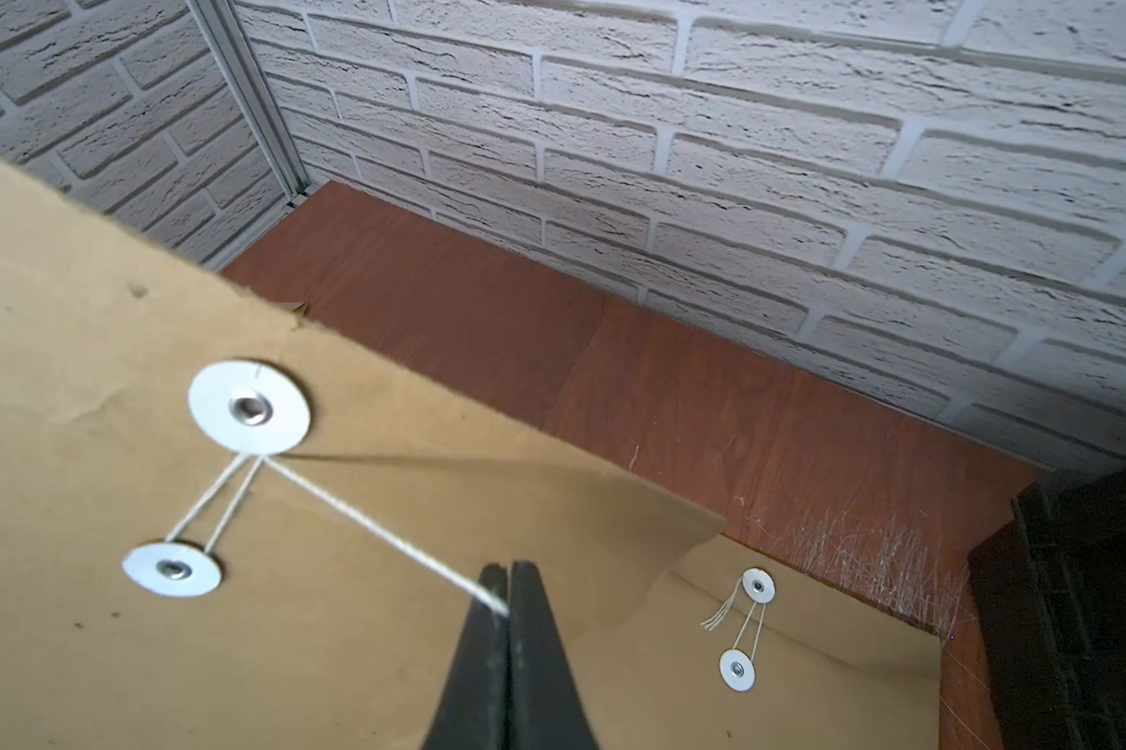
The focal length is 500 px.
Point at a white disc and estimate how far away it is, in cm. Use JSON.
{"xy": [247, 402], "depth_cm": 9.4}
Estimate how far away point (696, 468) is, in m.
0.469
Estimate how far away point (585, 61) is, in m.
0.421
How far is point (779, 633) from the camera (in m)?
0.379
